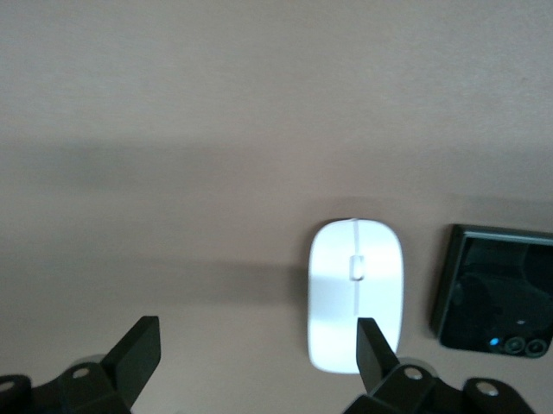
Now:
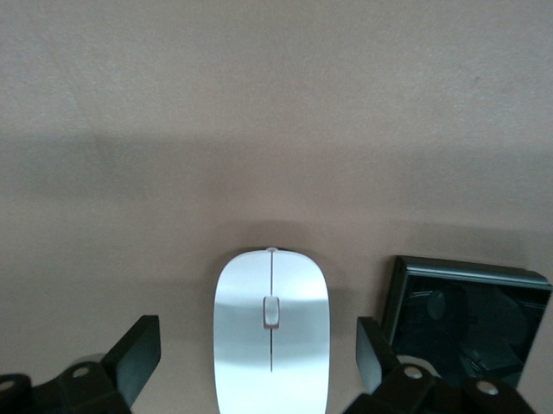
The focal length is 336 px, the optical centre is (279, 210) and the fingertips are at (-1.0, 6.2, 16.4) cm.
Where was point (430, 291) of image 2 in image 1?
[483, 251]
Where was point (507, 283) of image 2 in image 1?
[546, 243]
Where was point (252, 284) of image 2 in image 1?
[341, 246]
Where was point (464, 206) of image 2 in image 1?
[510, 183]
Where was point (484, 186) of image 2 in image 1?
[527, 166]
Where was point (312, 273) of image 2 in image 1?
[388, 238]
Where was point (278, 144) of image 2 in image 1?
[359, 135]
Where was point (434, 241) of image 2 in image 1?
[484, 212]
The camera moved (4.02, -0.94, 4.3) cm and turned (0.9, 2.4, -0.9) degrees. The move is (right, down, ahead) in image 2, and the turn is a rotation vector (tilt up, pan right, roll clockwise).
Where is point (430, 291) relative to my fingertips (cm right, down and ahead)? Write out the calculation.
Same point in image 1: (483, 251)
Lens distortion: small
With the camera's turn undone = (483, 251) rotated by (-0.9, -2.4, 0.9) degrees = (464, 258)
Disparity in x = 464 − 430 = 34 px
Pixels from centre = 464 − 279 = 185 px
Depth = (focal length × move right − pixels from centre × move ahead) / disparity = (336 × 4.02 − 185 × 4.3) / 34 = (1350.72 − 795.5) / 34 = 555.22 / 34 = 16.3 cm
Right of the camera = (x − centre x) × depth / focal length = (430 − 279) × 16.3 / 336 = 7.3 cm
Down from the camera = (y − centre y) × depth / focal length = (291 − 210) × 16.3 / 336 = 3.9 cm
From the fingertips = (right, down, depth) − fingertips = (7.3, 3.9, 16.3) − (-1.0, 6.2, 16.4) = (8.3, -2.3, -0.1) cm
Between the fingers? no
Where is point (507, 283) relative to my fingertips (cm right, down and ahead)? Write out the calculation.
Same point in image 1: (546, 243)
Lens distortion: small
With the camera's turn undone = (546, 243) rotated by (-0.9, -2.4, 0.9) degrees = (524, 251)
Disparity in y = 251 − 283 = -32 px
Pixels from centre = 251 − 210 = 41 px
Depth = (focal length × move down − pixels from centre × move ahead) / disparity = (336 × (-0.94) − 41 × 4.3) / (-32) = (-315.84 − 176.3) / (-32) = -492.14 / (-32) = 15.4 cm
Right of the camera ≈ 10.6 cm
Down from the camera ≈ 3.4 cm
From the fingertips = (right, down, depth) − fingertips = (10.6, 3.4, 15.4) − (-1.0, 6.2, 16.4) = (11.6, -2.8, -1.0) cm
Between the fingers? no
